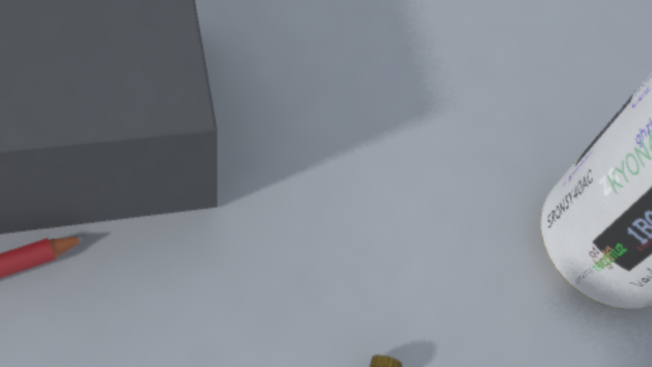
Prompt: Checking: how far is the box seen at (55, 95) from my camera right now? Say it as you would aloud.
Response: Twenty centimetres

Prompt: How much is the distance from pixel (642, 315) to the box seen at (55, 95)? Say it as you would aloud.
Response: Twenty centimetres

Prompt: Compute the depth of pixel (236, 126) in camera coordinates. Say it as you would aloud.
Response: Twenty-six centimetres

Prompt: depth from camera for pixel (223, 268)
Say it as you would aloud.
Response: Twenty-four centimetres

